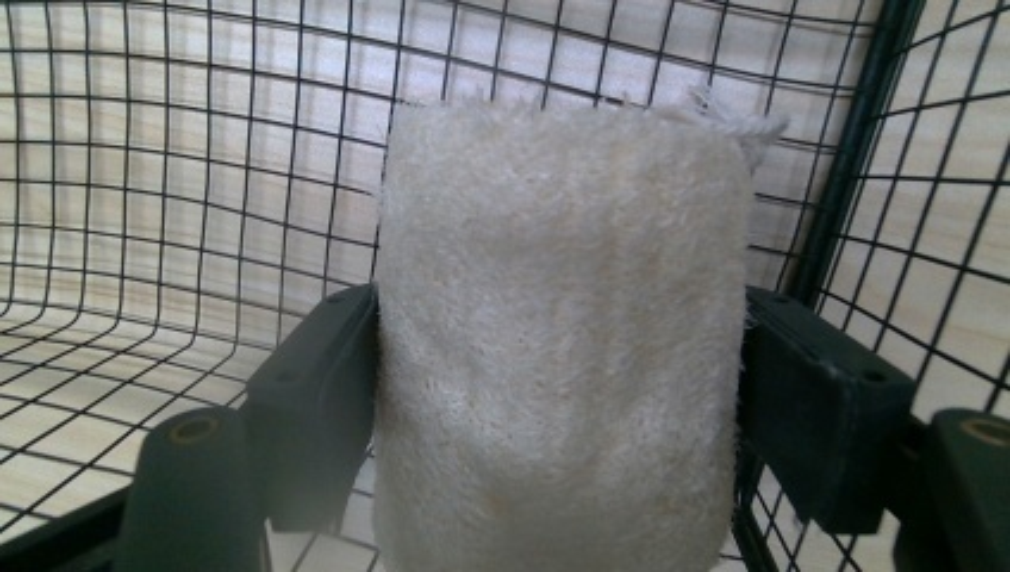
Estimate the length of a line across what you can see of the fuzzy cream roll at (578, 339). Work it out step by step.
True size ≈ 5.5 cm
Edges: (381, 337), (738, 341)
Apparent size = √((738 - 381)² + (341 - 337)²) = 357 px
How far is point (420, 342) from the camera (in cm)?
7.7
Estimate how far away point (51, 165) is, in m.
0.155
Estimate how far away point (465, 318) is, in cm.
7.2
